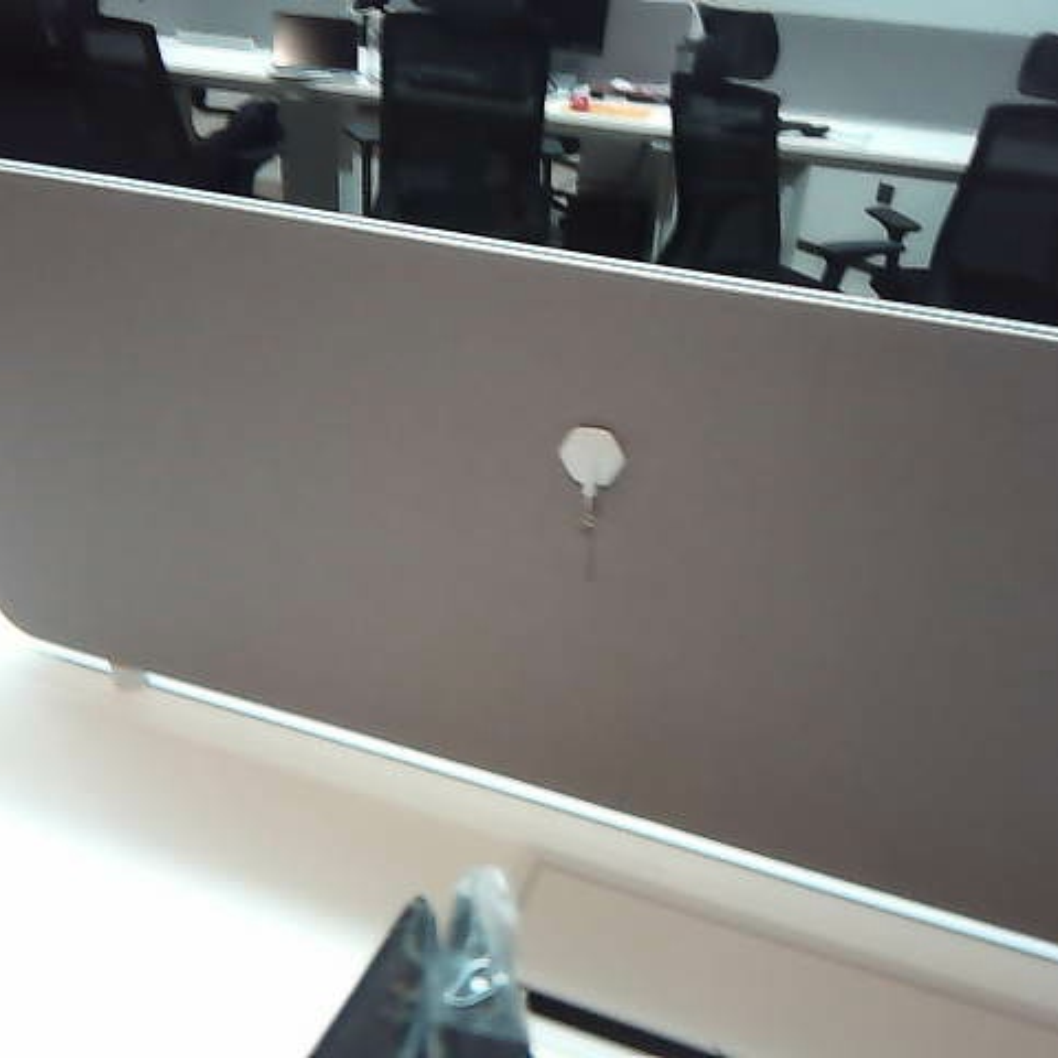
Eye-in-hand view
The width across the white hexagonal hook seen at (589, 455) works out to 30 mm.
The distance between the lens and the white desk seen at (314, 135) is 3271 mm.
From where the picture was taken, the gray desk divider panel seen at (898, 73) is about 3264 mm away.
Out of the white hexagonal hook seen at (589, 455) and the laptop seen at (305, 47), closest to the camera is the white hexagonal hook.
